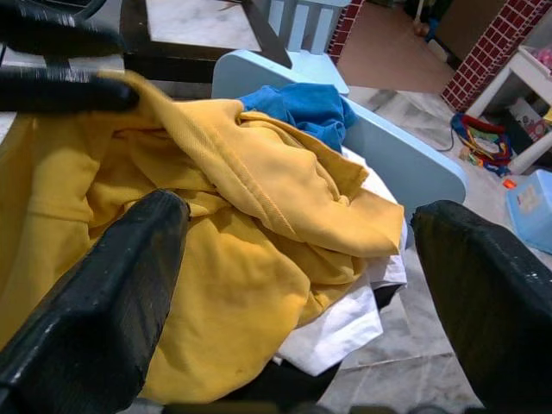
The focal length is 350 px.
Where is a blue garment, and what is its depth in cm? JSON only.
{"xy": [311, 107], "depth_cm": 40.3}
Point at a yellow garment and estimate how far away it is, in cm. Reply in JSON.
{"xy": [286, 228], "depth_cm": 23.2}
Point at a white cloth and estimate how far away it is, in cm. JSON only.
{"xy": [316, 345], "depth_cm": 25.8}
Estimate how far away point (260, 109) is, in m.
0.378
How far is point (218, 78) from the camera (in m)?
0.485
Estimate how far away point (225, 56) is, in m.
0.468
